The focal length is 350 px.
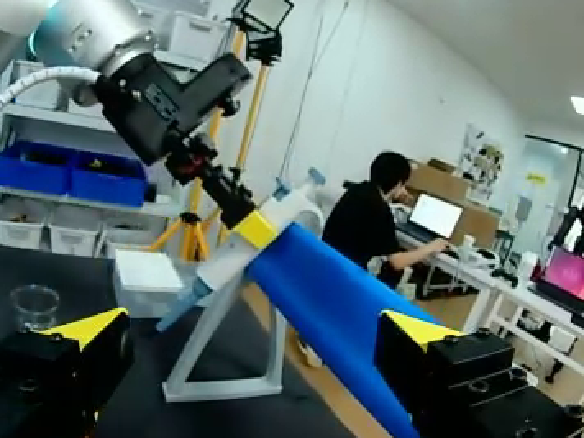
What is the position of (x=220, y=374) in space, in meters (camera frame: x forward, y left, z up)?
(0.461, 0.098, -0.228)

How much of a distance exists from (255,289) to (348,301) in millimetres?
2317

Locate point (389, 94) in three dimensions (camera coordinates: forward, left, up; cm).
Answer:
(307.6, -95.5, 117.0)

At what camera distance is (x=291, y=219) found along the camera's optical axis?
311 mm

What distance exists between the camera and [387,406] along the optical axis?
17.8cm

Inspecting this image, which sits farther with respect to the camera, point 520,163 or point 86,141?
point 520,163

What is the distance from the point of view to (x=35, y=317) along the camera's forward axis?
1.042 feet

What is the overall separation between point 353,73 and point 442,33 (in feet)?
4.37

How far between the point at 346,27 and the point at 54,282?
2.89 metres

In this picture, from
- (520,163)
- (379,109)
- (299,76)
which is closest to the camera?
(299,76)

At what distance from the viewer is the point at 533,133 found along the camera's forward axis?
4.77m

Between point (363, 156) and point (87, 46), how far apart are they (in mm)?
3078

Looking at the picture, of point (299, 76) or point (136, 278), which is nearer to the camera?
point (136, 278)

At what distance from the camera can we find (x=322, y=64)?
2.62 m

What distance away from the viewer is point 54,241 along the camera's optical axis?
160.8 centimetres

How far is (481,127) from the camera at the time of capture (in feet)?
13.28

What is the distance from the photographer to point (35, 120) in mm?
1717

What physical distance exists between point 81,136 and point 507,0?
3.35 meters

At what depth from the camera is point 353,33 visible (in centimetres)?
266.9

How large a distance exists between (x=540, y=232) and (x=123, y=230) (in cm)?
565.5

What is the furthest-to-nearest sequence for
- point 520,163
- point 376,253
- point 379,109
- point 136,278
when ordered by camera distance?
1. point 520,163
2. point 379,109
3. point 376,253
4. point 136,278

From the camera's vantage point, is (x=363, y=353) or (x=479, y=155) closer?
(x=363, y=353)

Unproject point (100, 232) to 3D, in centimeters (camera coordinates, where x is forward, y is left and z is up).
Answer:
(186.1, 114.3, -9.4)
